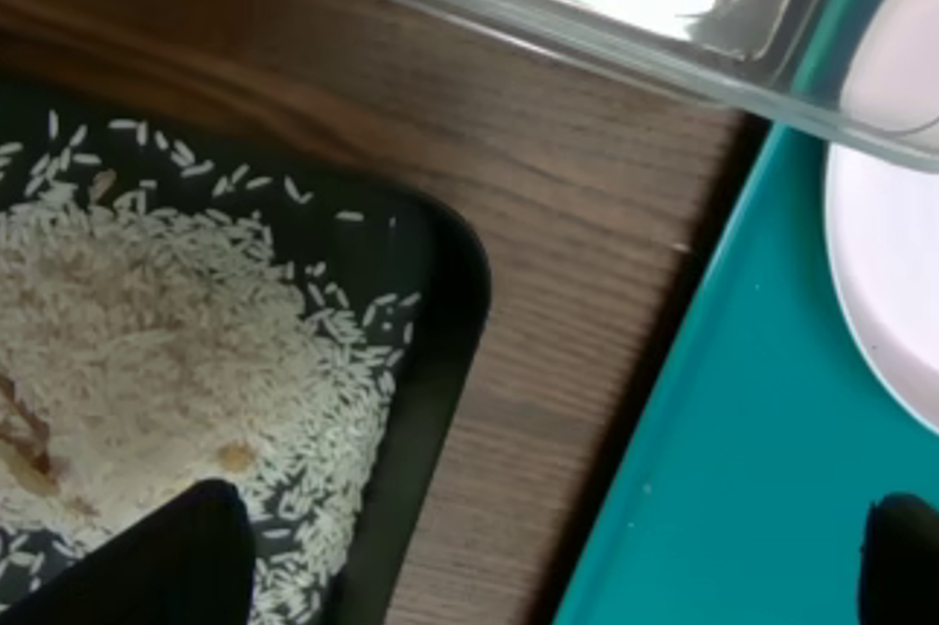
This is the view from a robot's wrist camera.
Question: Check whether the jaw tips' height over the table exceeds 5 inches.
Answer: yes

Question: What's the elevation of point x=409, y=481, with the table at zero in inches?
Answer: It's 0.7 inches up.

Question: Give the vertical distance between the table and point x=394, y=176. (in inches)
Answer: It's 0.0 inches up.

